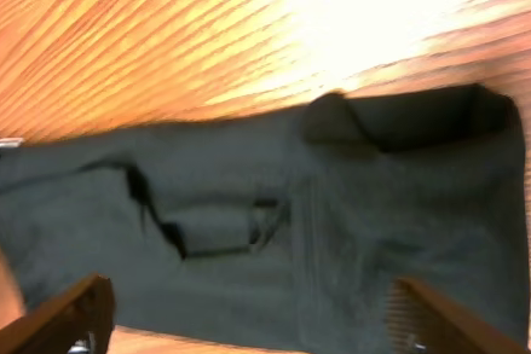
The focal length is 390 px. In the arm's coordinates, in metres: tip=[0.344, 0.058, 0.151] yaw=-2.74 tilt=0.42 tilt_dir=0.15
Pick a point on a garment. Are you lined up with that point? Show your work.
Garment: pixel (250, 220)
Where the gripper would land: (356, 131)
Error right in the picture ≈ -0.066 m
Error up in the picture ≈ -0.072 m
Picture right, in the arm's axes = (cos(yaw), sin(yaw)) = (cos(-2.74), sin(-2.74)) = (-0.920, -0.391)
Picture up, in the arm's axes = (-sin(yaw), cos(yaw)) = (0.391, -0.920)
Move = error right × picture right + error up × picture up = -0.066 × (-0.920, -0.391) + (-0.072) × (0.391, -0.920) = (0.033, 0.092) m
New position = tip + move = (0.344, 0.058) + (0.033, 0.092) = (0.377, 0.150) m
Length of the move = √(0.033² + 0.092²) = 0.098 m
Lined up (within 0.02 m)? 0.098 ≥ 0.02, so no
